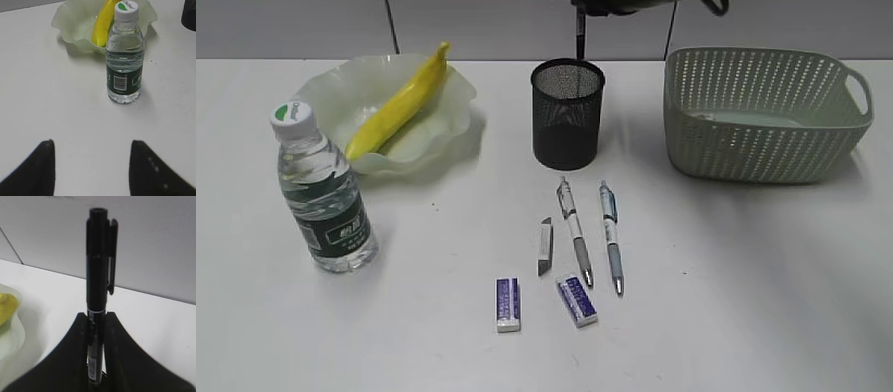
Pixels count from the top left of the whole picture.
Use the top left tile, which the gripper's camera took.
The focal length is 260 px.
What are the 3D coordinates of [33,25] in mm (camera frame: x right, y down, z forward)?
(-156, -176, 627)

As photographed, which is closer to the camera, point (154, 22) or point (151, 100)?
point (151, 100)

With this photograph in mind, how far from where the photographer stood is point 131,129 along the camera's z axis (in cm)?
42.0

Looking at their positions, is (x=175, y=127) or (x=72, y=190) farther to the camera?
(x=175, y=127)

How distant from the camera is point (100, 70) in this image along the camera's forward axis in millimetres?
512

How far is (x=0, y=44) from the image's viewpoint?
584 millimetres

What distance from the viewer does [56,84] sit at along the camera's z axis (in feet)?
1.62

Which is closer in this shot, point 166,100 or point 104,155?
point 104,155

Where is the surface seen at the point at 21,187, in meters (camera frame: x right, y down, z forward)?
(-0.023, 0.027, 0.079)

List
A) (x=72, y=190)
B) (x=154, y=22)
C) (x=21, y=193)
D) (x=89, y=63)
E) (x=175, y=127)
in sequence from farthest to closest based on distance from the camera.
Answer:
(x=154, y=22)
(x=89, y=63)
(x=175, y=127)
(x=72, y=190)
(x=21, y=193)

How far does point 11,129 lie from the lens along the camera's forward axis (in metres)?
0.43

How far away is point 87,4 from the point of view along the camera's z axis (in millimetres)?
606

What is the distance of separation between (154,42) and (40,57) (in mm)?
244

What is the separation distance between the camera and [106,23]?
0.55 m

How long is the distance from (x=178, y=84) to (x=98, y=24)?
207 millimetres

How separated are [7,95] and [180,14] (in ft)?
1.42

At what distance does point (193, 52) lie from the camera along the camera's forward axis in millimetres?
533

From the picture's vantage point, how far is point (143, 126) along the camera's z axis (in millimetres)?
423

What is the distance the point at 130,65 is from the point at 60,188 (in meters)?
0.20

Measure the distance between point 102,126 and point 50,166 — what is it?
32.2 cm

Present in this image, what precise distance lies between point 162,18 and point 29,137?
409 millimetres

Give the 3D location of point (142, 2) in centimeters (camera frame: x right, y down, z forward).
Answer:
(9.8, -20.9, 57.3)

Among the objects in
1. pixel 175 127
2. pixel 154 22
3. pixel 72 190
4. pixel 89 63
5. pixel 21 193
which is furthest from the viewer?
pixel 154 22
